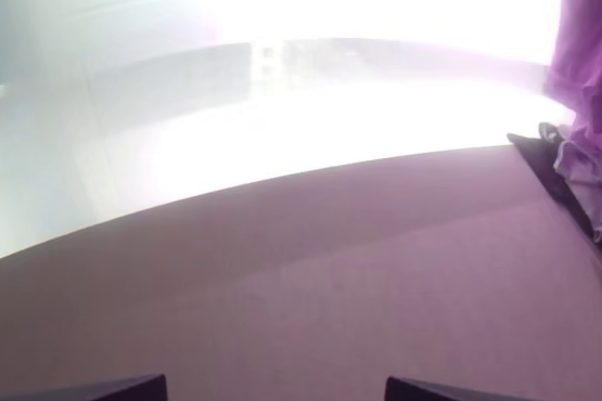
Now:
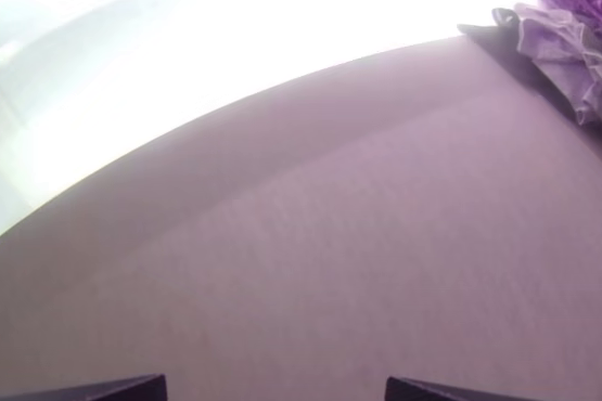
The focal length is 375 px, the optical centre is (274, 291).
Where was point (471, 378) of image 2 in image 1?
out of view
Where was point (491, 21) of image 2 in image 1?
[537, 134]
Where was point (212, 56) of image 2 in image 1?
[296, 120]
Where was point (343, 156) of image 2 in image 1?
[403, 241]
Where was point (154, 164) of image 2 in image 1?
[241, 208]
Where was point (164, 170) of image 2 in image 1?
[250, 217]
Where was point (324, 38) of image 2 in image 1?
[395, 127]
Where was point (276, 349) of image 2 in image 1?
[333, 391]
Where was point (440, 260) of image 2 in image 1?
[469, 342]
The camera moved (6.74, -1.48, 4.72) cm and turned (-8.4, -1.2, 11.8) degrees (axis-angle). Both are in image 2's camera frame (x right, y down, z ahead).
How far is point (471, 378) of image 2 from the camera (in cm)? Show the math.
In image 1: out of view, so can't triangulate
Depth by eye ≈ 24.9 cm
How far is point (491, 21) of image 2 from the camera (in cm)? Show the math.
In image 1: (537, 134)
Lens distortion: too large to triangulate
Depth by eye ≈ 46.9 cm
